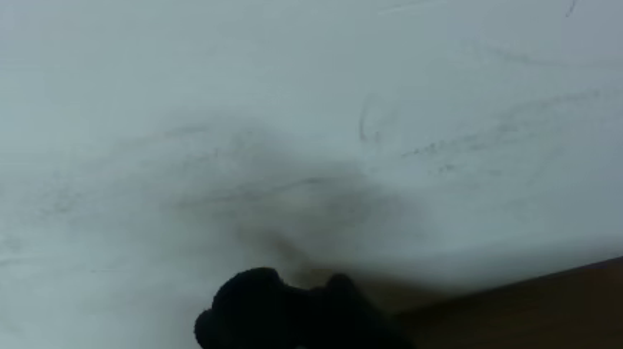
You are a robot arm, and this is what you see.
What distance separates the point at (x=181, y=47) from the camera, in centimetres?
approximately 16 centimetres

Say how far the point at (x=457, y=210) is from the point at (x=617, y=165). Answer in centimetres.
approximately 9 centimetres

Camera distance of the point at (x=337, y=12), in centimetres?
approximately 17 centimetres

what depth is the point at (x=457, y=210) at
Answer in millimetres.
approximately 260 millimetres

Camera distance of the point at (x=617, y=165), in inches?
approximately 11 inches

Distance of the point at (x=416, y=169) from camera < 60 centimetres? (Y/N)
Y

